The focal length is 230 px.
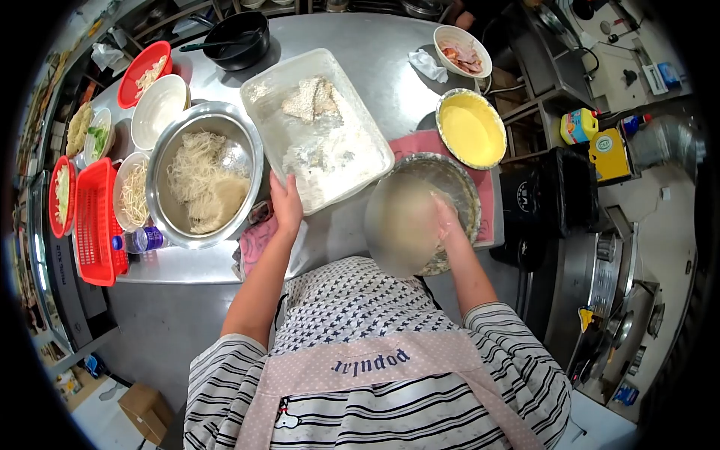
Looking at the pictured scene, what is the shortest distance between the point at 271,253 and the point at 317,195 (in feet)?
0.692

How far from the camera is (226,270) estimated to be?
1.750 ft

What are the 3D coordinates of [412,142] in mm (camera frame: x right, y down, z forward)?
(138, -202, 600)

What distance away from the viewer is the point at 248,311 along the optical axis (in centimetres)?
30.6

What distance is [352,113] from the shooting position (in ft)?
1.809

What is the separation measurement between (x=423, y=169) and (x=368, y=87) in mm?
303

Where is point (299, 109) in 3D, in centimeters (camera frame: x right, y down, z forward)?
(-15.9, -27.5, 53.5)

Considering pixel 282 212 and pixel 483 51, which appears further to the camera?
pixel 483 51

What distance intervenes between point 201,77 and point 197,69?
0.170ft

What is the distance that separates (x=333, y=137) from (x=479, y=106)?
45.7 centimetres

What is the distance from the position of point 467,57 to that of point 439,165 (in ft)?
1.355

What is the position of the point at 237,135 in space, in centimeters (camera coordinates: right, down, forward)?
(-32.7, -21.3, 52.1)

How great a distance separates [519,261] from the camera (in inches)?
46.78

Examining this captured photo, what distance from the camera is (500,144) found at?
1.919 ft

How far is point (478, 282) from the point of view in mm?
404

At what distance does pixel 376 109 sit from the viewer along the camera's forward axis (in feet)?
2.013

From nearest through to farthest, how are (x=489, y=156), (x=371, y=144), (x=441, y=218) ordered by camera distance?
(x=441, y=218) → (x=371, y=144) → (x=489, y=156)

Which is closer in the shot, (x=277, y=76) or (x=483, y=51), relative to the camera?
(x=277, y=76)

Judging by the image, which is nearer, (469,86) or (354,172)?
(354,172)

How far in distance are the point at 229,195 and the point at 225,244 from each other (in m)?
0.162

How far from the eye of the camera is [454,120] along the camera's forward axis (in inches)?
23.94

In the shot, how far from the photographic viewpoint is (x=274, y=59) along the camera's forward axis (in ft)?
1.904

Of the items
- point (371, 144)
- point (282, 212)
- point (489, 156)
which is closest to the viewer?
point (282, 212)
